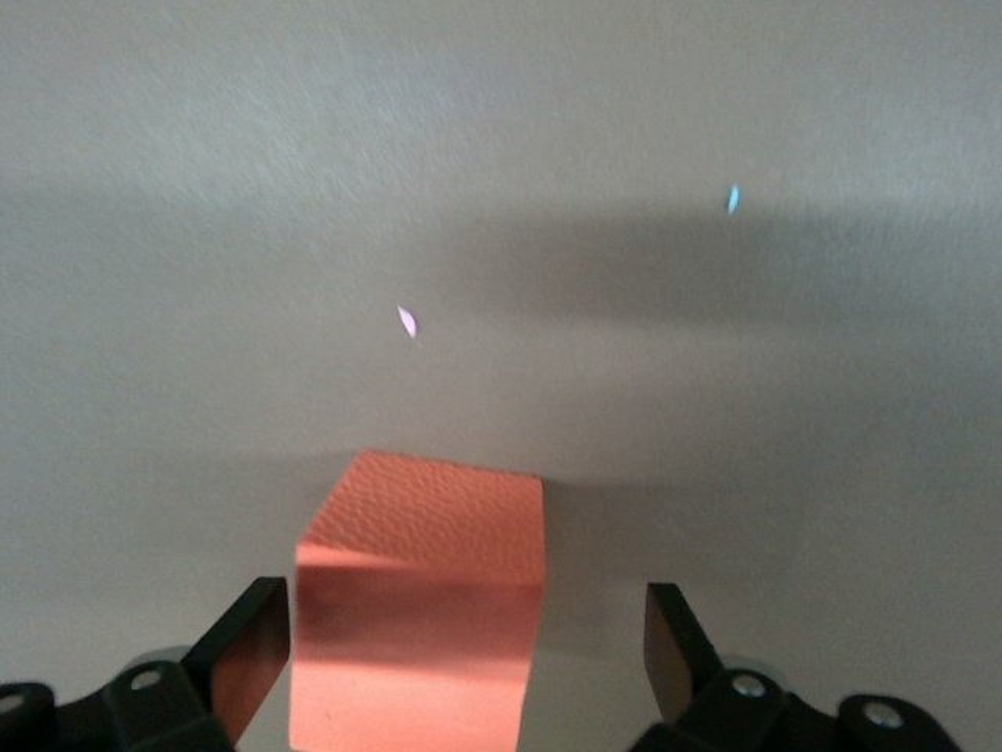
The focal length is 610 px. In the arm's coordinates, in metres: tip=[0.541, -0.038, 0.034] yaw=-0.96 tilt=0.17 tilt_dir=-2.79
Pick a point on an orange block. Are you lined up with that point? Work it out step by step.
Orange block: pixel (418, 613)
Where the gripper would land: (467, 612)
Offset right in the picture ≈ -0.010 m
Offset up in the picture ≈ 0.012 m
Picture right, in the arm's axes = (cos(yaw), sin(yaw)) = (cos(-0.96), sin(-0.96)) = (0.574, -0.819)
Picture up, in the arm's axes = (-sin(yaw), cos(yaw)) = (0.819, 0.574)
Move = offset right × picture right + offset up × picture up = -0.010 × (0.574, -0.819) + 0.012 × (0.819, 0.574) = (0.004, 0.015) m
Goal = tip + move = (0.541, -0.038) + (0.004, 0.015) = (0.545, -0.023) m
Distance to move = √(0.004² + 0.015²) = 0.016 m
Lined up (within 0.02 m)? 0.016 < 0.02, so yes
